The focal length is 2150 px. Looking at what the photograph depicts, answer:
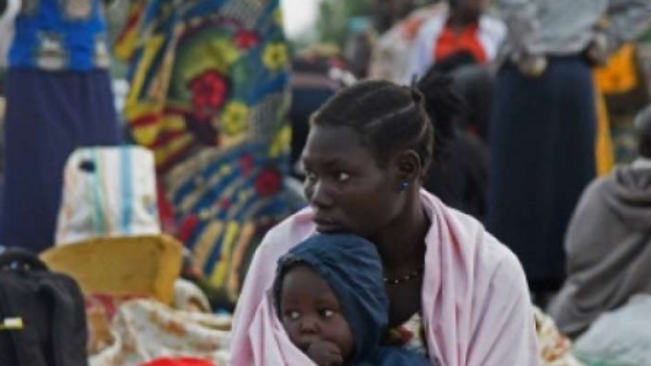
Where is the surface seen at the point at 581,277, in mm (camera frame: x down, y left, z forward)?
(450, -1215, 10173)

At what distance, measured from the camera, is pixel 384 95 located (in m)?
5.12

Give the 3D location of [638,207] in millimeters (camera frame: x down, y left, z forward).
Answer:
(113, -1434, 9831)

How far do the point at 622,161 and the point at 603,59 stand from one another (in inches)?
126

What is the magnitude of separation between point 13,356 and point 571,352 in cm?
302

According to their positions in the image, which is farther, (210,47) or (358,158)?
(210,47)

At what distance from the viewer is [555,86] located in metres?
11.6

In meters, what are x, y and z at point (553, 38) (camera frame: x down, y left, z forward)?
(-0.78, -1.24, 11.66)

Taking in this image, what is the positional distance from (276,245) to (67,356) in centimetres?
278

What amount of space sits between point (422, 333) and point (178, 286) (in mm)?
4742

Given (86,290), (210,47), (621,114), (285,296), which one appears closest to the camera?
(285,296)

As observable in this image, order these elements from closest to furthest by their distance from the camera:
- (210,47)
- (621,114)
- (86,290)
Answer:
(86,290) → (210,47) → (621,114)

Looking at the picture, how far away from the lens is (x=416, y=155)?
511 cm

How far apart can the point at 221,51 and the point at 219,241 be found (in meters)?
1.02

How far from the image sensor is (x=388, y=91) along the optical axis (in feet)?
16.9

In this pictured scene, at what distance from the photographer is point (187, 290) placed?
31.7 ft

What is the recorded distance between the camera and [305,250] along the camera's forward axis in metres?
4.83

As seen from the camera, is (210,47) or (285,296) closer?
(285,296)

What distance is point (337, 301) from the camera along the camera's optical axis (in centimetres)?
479

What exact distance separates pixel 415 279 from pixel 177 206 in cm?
645

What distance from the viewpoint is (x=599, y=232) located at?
9938 millimetres

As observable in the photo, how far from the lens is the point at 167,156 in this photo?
11554mm
